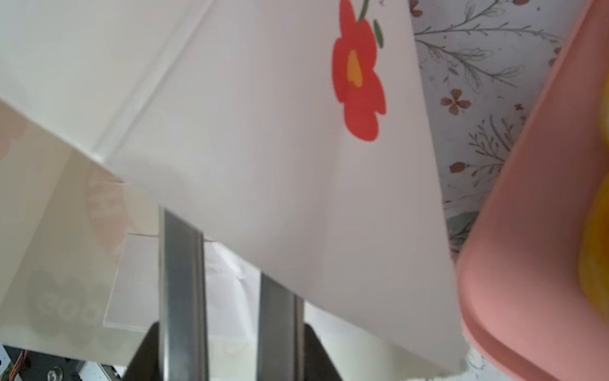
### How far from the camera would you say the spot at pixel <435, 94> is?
Roughly 0.236 metres

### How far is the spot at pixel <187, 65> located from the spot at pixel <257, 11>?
Roughly 0.018 metres

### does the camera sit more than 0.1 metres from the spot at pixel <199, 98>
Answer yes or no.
No

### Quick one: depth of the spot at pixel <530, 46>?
Roughly 0.225 metres

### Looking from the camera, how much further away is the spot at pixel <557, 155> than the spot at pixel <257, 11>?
Roughly 0.153 metres

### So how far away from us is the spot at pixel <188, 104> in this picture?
Roughly 0.057 metres

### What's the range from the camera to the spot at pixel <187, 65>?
Roughly 0.056 metres

